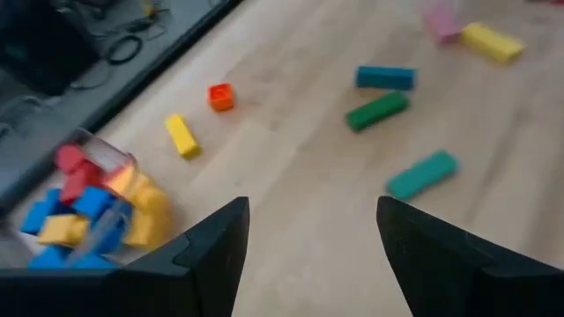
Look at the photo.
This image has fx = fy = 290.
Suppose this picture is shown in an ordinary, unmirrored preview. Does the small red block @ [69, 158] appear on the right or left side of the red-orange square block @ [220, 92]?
left

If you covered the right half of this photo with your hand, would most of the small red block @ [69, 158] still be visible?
yes

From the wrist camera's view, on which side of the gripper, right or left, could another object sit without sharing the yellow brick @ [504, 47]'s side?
left

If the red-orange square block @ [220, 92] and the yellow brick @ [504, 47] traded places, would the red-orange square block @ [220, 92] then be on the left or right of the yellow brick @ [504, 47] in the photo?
right

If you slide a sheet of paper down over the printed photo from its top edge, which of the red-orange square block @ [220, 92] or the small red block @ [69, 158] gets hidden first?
the red-orange square block

